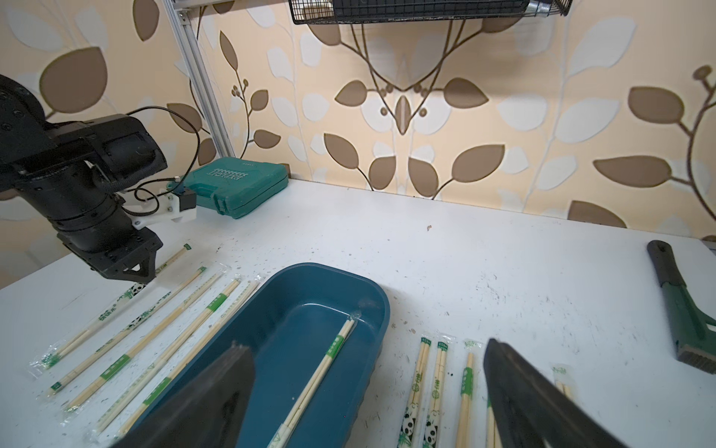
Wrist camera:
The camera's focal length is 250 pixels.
To be level with the dark teal plastic tray near (289, 322), the gripper must still advance 186 millimeters.
I need to move sideways to line up with the dark teal plastic tray near (289, 322), and the move is 105 millimeters left.
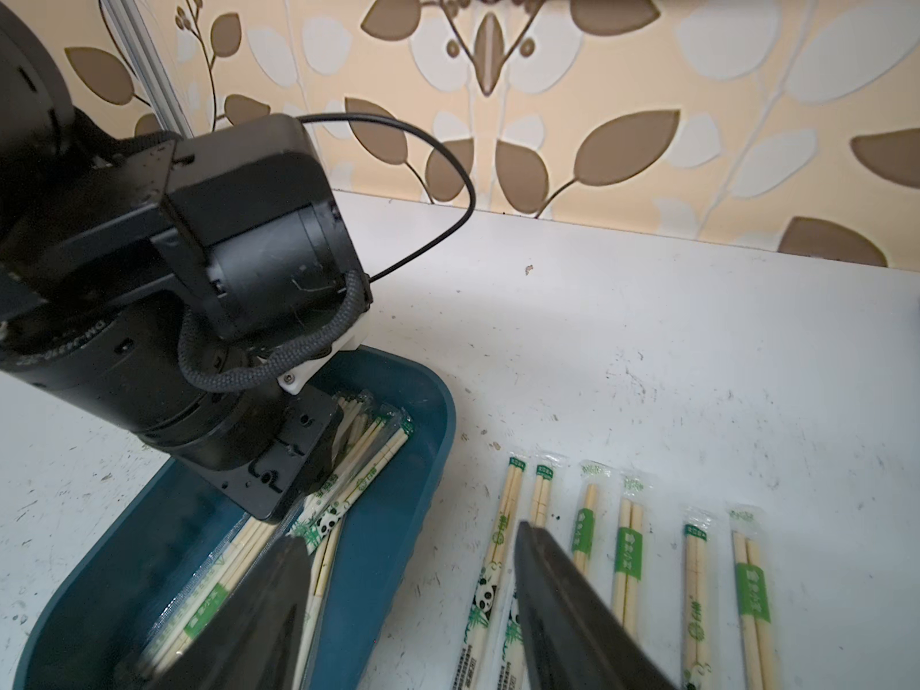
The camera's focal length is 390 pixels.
To be level with the dark teal plastic tray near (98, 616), the gripper must still advance 69 millimeters.
I need to move sideways to line up with the dark teal plastic tray, and the move is 179 millimeters left.
